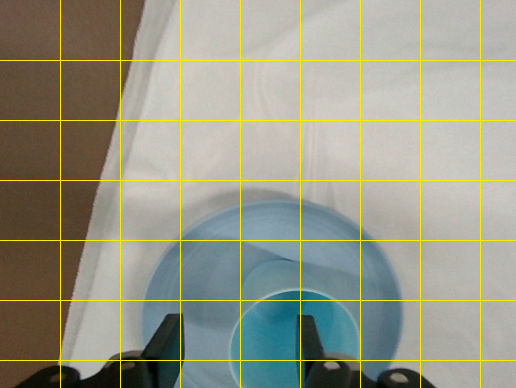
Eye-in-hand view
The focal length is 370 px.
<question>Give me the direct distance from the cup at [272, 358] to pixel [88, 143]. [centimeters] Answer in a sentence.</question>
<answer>The distance is about 18.9 cm.</answer>
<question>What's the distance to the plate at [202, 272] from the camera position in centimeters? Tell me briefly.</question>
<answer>Somewhere near 26.6 cm.</answer>
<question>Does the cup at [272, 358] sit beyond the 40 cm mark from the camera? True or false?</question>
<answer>False.</answer>
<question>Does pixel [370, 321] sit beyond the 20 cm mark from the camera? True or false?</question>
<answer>True.</answer>
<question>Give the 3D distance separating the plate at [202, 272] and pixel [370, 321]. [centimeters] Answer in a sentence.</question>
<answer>I get 13.6 cm.</answer>
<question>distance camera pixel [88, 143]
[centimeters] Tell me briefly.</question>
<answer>Maybe 25.2 cm.</answer>
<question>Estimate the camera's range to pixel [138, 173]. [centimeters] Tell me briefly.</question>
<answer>Looks like 25.8 cm.</answer>
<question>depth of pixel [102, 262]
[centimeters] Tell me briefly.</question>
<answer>About 26.7 cm.</answer>
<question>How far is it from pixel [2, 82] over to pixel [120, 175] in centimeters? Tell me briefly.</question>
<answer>Approximately 9.4 cm.</answer>
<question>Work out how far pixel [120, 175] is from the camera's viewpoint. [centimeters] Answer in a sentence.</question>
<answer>That's 25.7 cm.</answer>
